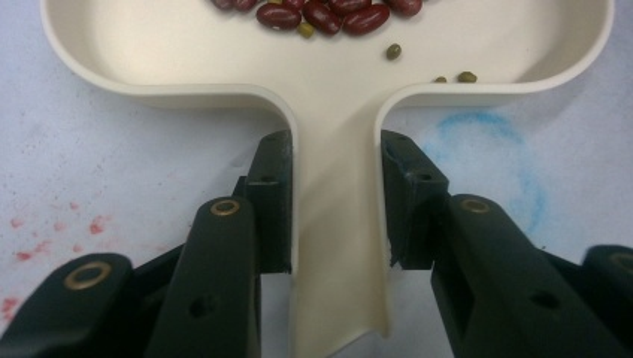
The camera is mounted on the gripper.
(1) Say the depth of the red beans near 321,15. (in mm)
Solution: 105 mm.
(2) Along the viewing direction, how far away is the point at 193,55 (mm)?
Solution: 106 mm.
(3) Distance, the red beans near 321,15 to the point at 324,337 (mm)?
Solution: 99 mm.
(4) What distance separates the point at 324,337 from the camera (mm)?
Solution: 90 mm.
